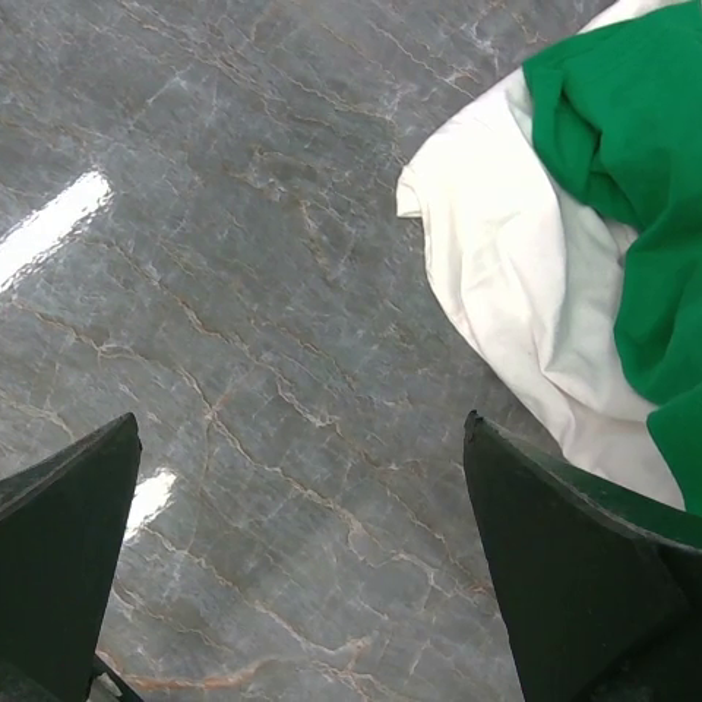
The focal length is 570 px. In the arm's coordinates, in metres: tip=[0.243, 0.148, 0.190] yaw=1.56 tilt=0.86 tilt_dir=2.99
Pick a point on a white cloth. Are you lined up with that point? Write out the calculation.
White cloth: at (522, 259)
Where the gripper would land, going straight down: (254, 385)
Error right in the image ≈ 0.148 m
Error up in the image ≈ 0.070 m
Image right, in the arm's axes = (cos(yaw), sin(yaw)) = (cos(1.56), sin(1.56)) = (0.011, 1.000)
Image up, in the arm's axes = (-sin(yaw), cos(yaw)) = (-1.000, 0.011)
Move = error right × image right + error up × image up = 0.148 × (0.011, 1.000) + 0.070 × (-1.000, 0.011) = (-0.068, 0.149) m
Goal = tip + move = (0.243, 0.148) + (-0.068, 0.149) = (0.175, 0.297) m
Distance to move = √((-0.068)² + 0.149²) = 0.164 m
Lined up (within 0.02 m)? 0.164 ≥ 0.02, so no
